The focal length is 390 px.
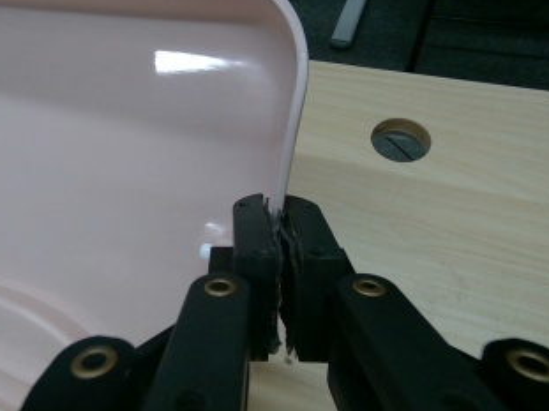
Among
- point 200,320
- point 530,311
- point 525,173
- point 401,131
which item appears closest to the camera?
point 200,320

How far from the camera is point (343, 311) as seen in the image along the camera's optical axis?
0.233 ft

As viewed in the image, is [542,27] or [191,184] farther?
[542,27]

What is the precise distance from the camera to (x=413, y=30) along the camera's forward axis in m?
1.335

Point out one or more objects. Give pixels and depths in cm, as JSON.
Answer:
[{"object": "lid", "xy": [69, 150], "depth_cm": 18.6}]

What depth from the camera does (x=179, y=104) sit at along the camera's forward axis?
0.173 m

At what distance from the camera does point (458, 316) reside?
0.268 metres

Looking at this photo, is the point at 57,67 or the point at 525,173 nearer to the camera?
the point at 57,67

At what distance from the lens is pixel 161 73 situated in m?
0.174

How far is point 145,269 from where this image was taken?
0.175m

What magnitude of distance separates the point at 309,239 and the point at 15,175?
0.180 m

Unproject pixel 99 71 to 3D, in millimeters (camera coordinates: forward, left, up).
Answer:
(180, 86, 66)

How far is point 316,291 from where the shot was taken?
0.079 metres

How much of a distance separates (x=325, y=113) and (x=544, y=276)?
0.210 metres

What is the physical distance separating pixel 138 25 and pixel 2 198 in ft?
0.379

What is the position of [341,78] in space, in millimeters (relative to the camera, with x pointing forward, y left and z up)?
(388, -66, 127)

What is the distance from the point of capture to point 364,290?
0.074 m

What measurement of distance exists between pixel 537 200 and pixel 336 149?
0.511ft
